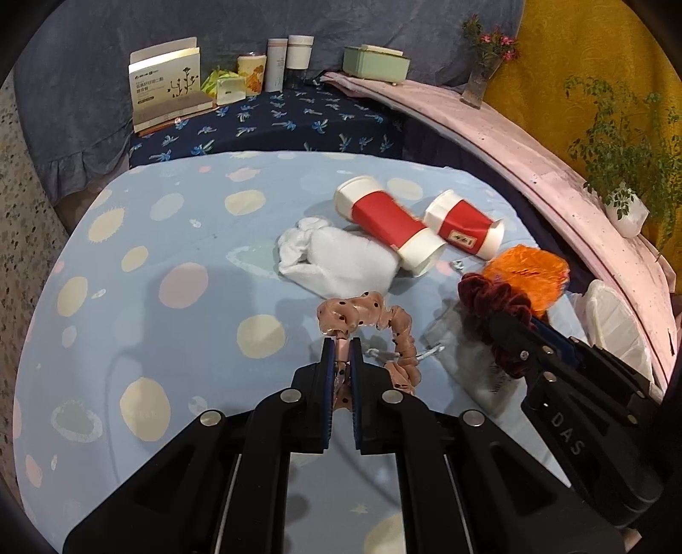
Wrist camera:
1. How much distance lies between the spot at pixel 557,315 and the spot at pixel 230,179, point to point? (Unit: cm) Answer in a sentence.
That's roughly 42.8 cm.
2. Of the spot at pixel 322,281 and the spot at pixel 557,315, which sits deeper in the scene? Tell me briefly.
the spot at pixel 557,315
3. Work out whether the spot at pixel 245,119 or the spot at pixel 297,261 is the more distant one. Answer in a sentence.
It's the spot at pixel 245,119.
